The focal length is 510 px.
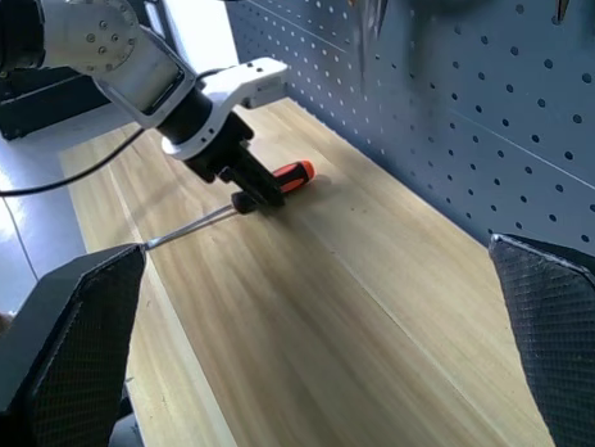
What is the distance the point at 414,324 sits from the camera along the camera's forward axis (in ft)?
1.179

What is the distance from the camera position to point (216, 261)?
44.2cm

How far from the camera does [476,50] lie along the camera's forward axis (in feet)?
1.089

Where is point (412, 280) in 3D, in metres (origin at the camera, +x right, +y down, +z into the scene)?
(0.087, 0.043, 0.390)

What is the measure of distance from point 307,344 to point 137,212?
257 millimetres

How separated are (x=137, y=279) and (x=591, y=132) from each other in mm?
278

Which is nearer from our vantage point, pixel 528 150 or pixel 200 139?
pixel 528 150

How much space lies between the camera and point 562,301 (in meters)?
0.080

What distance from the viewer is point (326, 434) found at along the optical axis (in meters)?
0.307

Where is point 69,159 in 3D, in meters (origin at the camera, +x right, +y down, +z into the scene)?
(-0.291, -0.081, 0.633)

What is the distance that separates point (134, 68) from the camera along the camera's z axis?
0.360 metres

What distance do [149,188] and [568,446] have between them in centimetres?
52.2

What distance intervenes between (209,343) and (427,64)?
0.264 m

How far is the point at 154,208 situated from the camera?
1.715 feet

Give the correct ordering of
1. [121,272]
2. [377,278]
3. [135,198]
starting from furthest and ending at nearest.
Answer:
[135,198]
[377,278]
[121,272]

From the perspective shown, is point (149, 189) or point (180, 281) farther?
point (149, 189)

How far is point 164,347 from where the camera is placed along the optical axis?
1.243 feet

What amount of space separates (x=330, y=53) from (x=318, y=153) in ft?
0.337

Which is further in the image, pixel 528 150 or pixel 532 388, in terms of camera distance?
pixel 528 150

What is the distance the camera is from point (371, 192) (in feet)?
1.584

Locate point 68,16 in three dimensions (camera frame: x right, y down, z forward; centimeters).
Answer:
(-14.3, -13.0, 30.9)

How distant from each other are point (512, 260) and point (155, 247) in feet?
1.363

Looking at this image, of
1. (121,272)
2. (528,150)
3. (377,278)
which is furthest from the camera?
(377,278)
